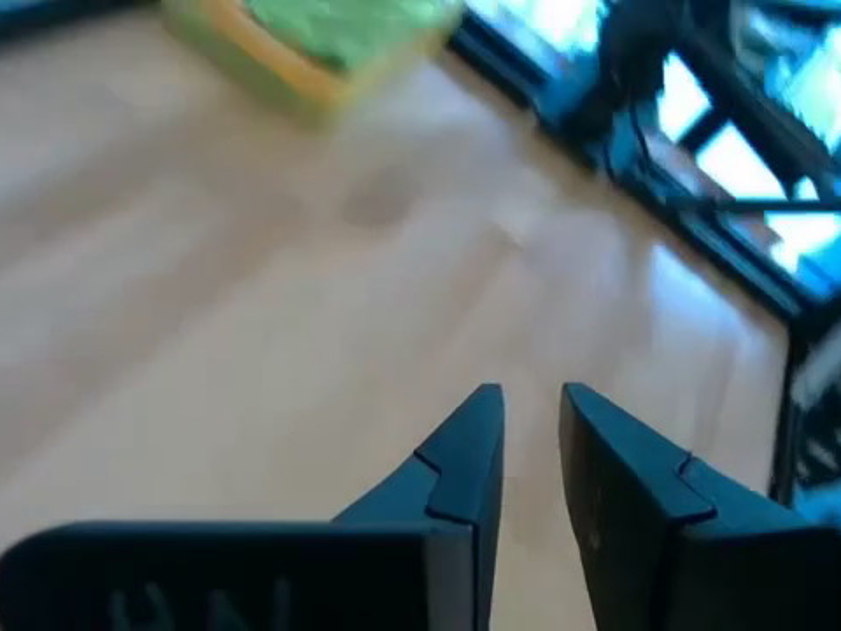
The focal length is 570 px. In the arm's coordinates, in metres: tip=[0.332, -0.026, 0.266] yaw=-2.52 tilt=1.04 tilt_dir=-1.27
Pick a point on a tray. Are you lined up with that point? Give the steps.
Tray: pixel (288, 63)
Where the gripper would land if lowered straight down: (256, 611)
Gap right in the image ~ -0.071 m (as if seen from straight overhead; perspective puts the point's pixel right of the landing spot)
Gap up in the image ~ 0.387 m
Image right, in the arm's axes = (cos(yaw), sin(yaw)) = (cos(-2.52), sin(-2.52)) = (-0.813, -0.582)
Image up, in the arm's axes = (-sin(yaw), cos(yaw)) = (0.582, -0.813)
Move = gap right * image right + gap up * image up = -0.071 * (-0.813, -0.582) + 0.387 * (0.582, -0.813) = (0.283, -0.273) m
Target = tip + move = (0.332, -0.026) + (0.283, -0.273) = (0.615, -0.299) m
Distance to move = sqrt(0.283**2 + (-0.273)**2) = 0.393 m
Lined up (within 0.02 m)? 0.393 >= 0.02, so no
